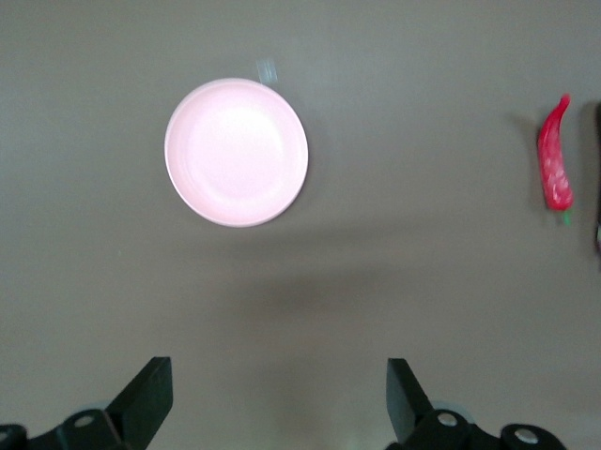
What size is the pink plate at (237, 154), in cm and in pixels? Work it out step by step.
Actual span ~ 20.0 cm
Opposite edges: (236, 79), (236, 226)
Span in pixels = 226 - 79 = 147 px
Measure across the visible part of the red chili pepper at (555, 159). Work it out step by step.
Actual span ~ 13.9 cm
Opposite edges: (553, 109), (557, 210)
Span in pixels = sqrt((557 - 553)**2 + (210 - 109)**2) = 101 px
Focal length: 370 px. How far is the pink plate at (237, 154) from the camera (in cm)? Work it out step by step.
Depth = focal length * actual span / span in pixels = 370 * 20.0 / 147 = 50.3 cm
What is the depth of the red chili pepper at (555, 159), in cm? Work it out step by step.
Depth = focal length * actual span / span in pixels = 370 * 13.9 / 101 = 50.9 cm
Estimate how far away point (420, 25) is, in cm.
48.5
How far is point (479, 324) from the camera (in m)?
0.568
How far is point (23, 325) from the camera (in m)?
0.588
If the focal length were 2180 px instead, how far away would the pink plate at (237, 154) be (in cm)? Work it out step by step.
Depth = focal length * actual span / span in pixels = 2180 * 20.0 / 147 = 296.6 cm
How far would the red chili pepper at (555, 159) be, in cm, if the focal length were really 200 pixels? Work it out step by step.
Depth = focal length * actual span / span in pixels = 200 * 13.9 / 101 = 27.5 cm
